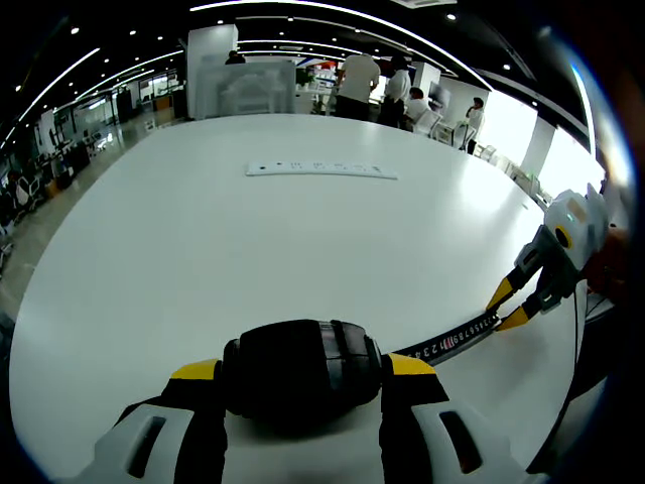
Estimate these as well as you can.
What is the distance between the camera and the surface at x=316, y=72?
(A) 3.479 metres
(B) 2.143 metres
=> (A) 3.479 metres
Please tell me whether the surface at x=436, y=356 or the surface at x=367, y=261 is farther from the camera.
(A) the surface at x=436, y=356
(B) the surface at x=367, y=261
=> (B) the surface at x=367, y=261
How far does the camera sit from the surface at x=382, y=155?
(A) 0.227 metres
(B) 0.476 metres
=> (B) 0.476 metres
